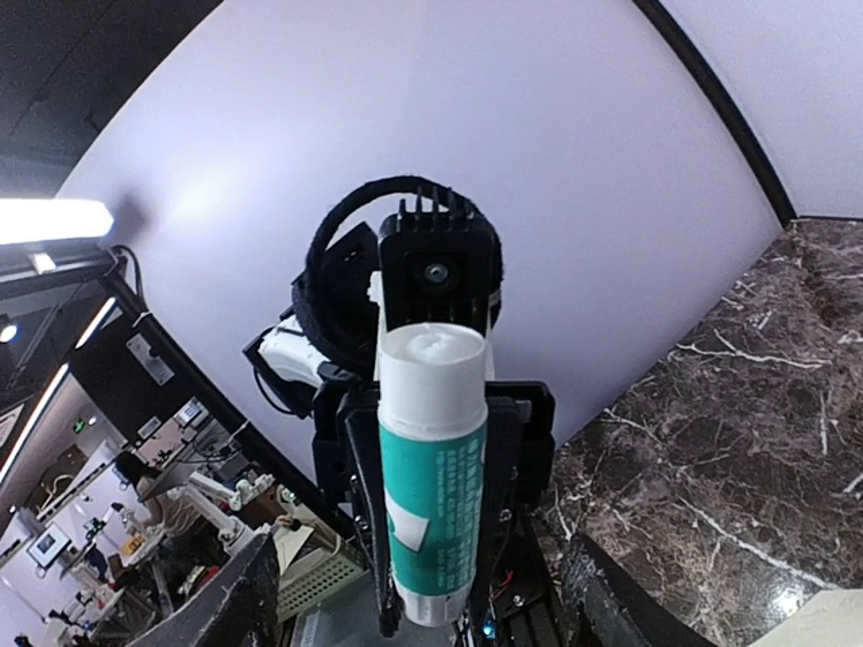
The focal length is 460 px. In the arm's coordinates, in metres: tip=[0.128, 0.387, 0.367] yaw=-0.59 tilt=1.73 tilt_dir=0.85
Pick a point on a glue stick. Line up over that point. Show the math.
Glue stick: at (433, 411)
Where the gripper would land: below the picture
Offset right in the picture ≈ 0.024 m
Offset up in the picture ≈ 0.004 m
Picture right, in the arm's axes = (cos(yaw), sin(yaw)) = (cos(-0.59), sin(-0.59)) = (0.831, -0.556)
Picture up, in the arm's axes = (-sin(yaw), cos(yaw)) = (0.556, 0.831)
Move = offset right * picture right + offset up * picture up = 0.024 * (0.831, -0.556) + 0.004 * (0.556, 0.831) = (0.022, -0.010) m
New position = tip + move = (0.128, 0.387) + (0.022, -0.010) = (0.150, 0.377) m
Distance to move = sqrt(0.022^2 + (-0.010)^2) = 0.024 m
Lined up to begin with (within 0.02 m)? 0.024 >= 0.02, so no
